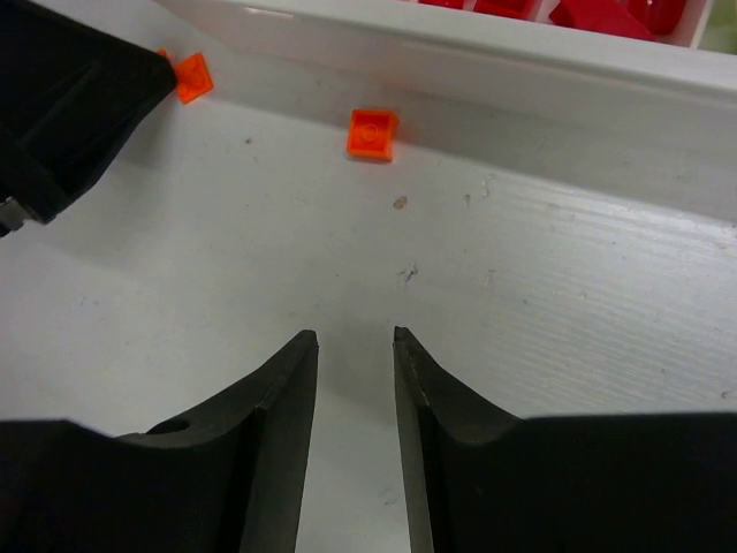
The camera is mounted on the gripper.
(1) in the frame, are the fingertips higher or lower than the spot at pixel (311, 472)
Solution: higher
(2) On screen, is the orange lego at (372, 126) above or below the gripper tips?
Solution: above
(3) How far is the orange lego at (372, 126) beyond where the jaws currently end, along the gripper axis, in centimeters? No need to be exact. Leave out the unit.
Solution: 7
